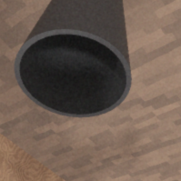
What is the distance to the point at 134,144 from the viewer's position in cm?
40.6

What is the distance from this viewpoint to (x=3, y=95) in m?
0.372

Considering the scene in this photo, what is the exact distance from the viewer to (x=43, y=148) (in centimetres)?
43.0

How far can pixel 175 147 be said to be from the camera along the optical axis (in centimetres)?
40.3

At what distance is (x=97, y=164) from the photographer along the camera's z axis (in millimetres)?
441

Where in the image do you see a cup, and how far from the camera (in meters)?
(76,60), 0.261 meters

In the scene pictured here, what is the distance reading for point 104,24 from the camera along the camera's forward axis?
200 mm
